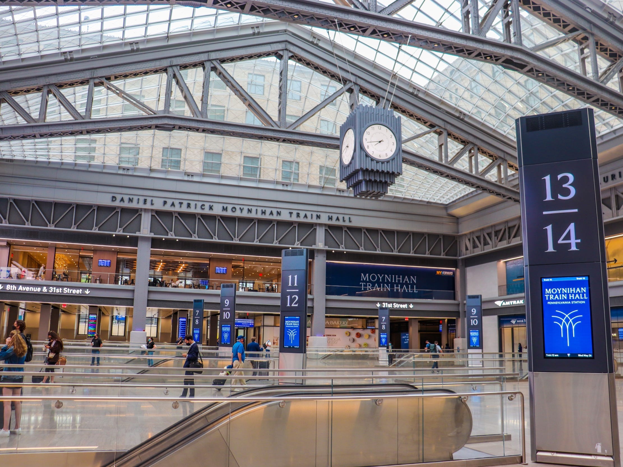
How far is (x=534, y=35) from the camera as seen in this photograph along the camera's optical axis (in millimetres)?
26547

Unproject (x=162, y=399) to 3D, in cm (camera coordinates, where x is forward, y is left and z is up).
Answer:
(606, 174, -193)

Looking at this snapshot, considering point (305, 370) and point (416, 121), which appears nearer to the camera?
point (305, 370)

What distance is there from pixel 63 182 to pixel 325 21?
29733 millimetres

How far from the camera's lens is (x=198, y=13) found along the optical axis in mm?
28891

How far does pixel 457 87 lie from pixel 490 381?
90.1 ft

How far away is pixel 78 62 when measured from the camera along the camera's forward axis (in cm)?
2598

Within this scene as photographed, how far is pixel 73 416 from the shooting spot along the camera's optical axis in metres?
5.96

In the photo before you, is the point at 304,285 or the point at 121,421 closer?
the point at 121,421

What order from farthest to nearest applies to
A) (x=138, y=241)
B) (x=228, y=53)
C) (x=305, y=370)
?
(x=138, y=241)
(x=228, y=53)
(x=305, y=370)

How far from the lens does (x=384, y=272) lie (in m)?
47.5

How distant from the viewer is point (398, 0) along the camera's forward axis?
15.3m

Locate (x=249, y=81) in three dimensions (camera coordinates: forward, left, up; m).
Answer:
(36.91, 4.44, 10.77)

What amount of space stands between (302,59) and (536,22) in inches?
470

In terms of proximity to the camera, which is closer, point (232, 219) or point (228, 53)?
point (228, 53)

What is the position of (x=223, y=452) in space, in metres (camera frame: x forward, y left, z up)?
(6.12, 1.04, -2.58)

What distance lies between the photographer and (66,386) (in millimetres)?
6340

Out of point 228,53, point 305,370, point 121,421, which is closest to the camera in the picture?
point 121,421

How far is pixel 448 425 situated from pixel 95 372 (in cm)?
836

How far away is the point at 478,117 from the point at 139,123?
21163 millimetres

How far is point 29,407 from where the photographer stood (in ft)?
19.5

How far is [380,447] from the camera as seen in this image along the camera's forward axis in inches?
267

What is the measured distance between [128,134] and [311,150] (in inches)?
559
